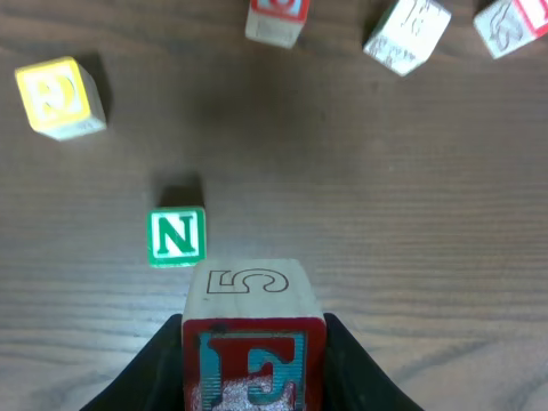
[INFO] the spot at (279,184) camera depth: 22.5 centimetres
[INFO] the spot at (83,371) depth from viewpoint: 20.7 centimetres
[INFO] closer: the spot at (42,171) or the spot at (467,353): The spot at (42,171)
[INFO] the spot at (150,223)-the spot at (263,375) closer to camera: The spot at (263,375)
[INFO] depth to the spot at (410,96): 23.8 centimetres
